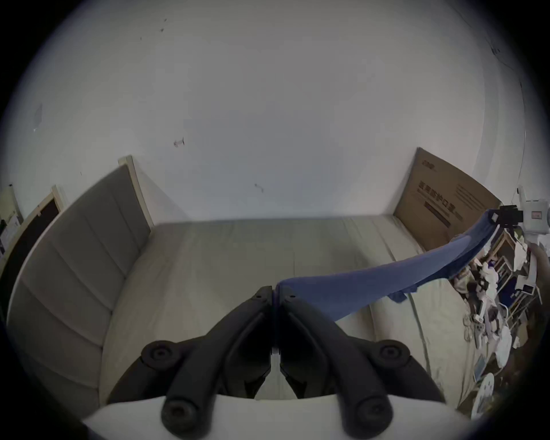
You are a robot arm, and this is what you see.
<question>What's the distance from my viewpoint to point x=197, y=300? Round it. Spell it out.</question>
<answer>seventeen inches</answer>
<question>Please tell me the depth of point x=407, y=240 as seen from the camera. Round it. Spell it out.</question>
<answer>twenty-eight inches</answer>
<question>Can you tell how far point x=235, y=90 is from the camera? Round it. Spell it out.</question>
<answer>eighteen inches</answer>
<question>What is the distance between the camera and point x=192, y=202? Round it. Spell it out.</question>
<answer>twenty-eight inches</answer>
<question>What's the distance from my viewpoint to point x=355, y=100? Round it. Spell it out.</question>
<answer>twenty inches</answer>
